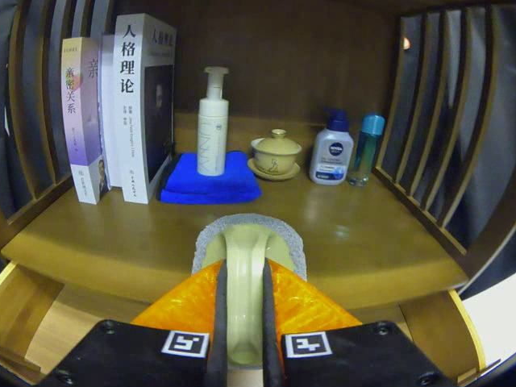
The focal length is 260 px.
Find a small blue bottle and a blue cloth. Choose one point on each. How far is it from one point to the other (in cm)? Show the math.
Small blue bottle: pixel (372, 124), depth ≈ 37.3 cm
Blue cloth: pixel (230, 189), depth ≈ 34.6 cm
Offset across the image ≈ 23.8 cm
Depth offset = 37.3 - 34.6 = 2.7 cm
Straight-line distance = √(offset across the image² + depth offset²) = √(23.8² + 2.7²) = 24.0 cm
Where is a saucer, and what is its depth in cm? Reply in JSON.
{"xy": [268, 176], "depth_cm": 40.6}
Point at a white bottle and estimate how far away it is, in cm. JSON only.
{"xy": [333, 142], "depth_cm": 38.7}
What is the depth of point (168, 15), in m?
0.384
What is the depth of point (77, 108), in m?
0.246
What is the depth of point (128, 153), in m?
0.293
